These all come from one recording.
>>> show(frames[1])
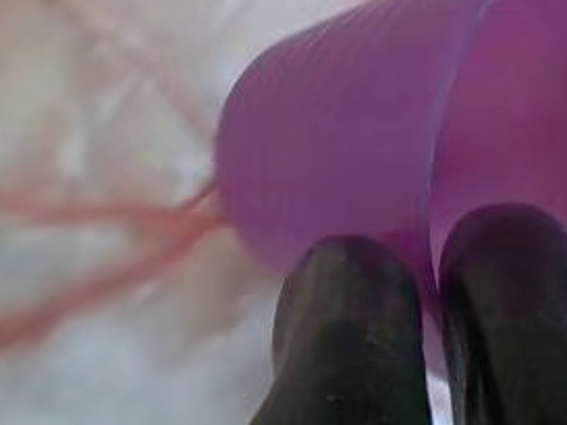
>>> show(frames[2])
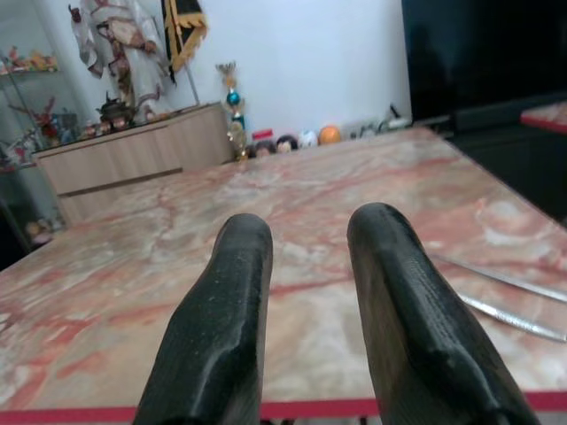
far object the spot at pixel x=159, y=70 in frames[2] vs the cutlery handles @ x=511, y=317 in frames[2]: The spot at pixel x=159, y=70 in frames[2].
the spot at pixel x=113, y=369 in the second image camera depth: 13.1in.
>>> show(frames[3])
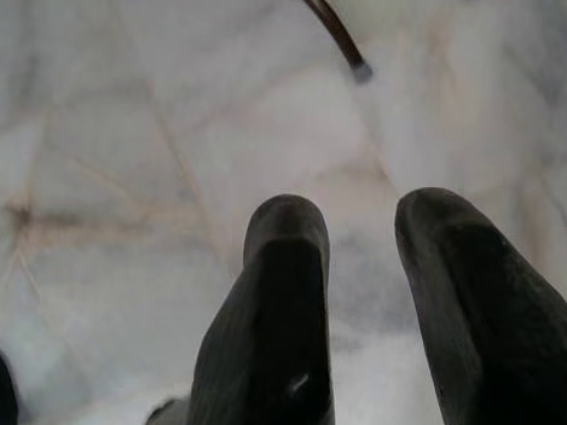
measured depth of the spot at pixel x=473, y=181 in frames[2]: 21.9in.
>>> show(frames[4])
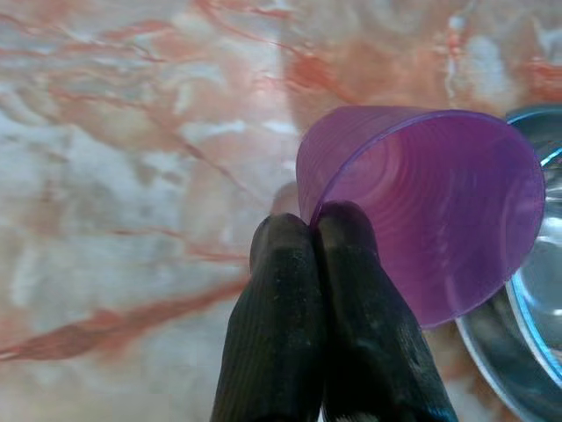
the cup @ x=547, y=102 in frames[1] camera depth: 6.0in.
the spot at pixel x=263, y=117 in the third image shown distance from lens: 27.3in.
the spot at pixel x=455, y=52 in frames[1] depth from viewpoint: 3.9in.
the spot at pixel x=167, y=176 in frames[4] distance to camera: 8.0in.
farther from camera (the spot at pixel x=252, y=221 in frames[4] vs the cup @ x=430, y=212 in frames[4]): The spot at pixel x=252, y=221 in frames[4].
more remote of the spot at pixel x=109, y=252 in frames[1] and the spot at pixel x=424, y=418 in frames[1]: The spot at pixel x=109, y=252 in frames[1].
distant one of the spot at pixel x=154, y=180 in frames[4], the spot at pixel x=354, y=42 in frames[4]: The spot at pixel x=354, y=42 in frames[4].
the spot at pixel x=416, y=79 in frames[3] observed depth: 27.7in.
